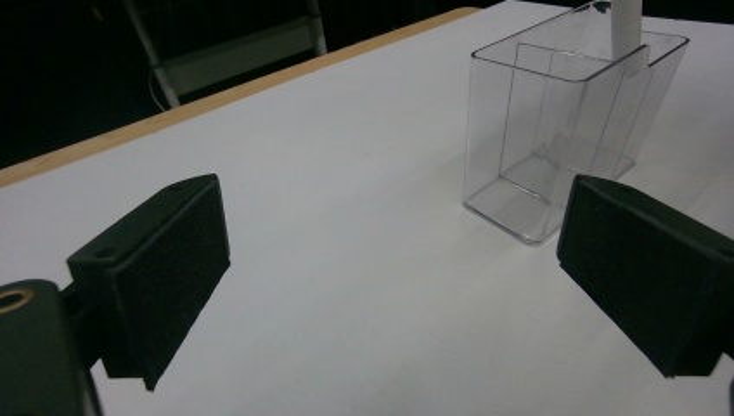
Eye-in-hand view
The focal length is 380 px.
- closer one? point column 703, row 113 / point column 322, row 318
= point column 322, row 318
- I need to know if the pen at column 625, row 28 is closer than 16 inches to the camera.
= Yes.
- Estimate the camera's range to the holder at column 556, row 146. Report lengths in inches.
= 7.2
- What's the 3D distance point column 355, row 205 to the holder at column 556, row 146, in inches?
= 5.5
